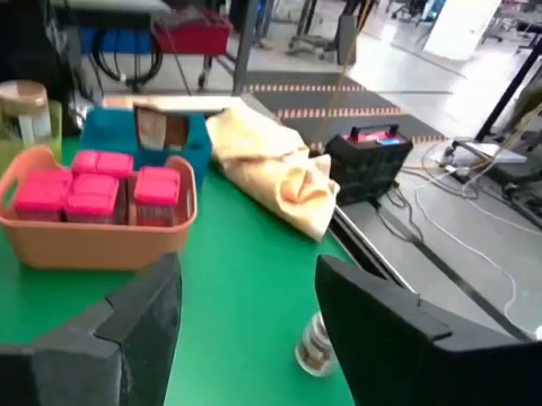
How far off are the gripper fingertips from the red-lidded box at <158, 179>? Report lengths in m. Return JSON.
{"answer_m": 0.320}
